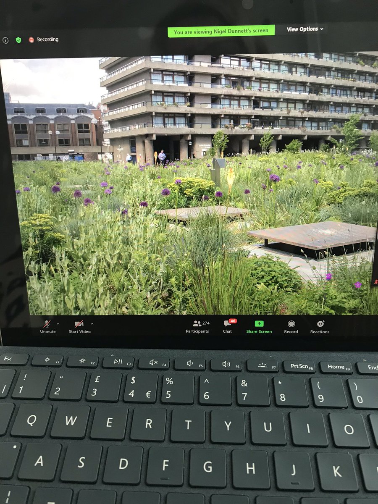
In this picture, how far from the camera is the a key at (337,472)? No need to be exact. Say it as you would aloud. sixteen centimetres
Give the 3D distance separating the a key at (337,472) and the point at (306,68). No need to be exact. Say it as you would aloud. nineteen centimetres
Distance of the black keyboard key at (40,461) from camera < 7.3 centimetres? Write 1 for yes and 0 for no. 0
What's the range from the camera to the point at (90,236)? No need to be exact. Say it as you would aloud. twenty-two centimetres
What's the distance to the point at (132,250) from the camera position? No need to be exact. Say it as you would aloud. twenty-two centimetres
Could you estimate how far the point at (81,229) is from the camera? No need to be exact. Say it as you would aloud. twenty-two centimetres
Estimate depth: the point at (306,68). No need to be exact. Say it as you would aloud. nineteen centimetres
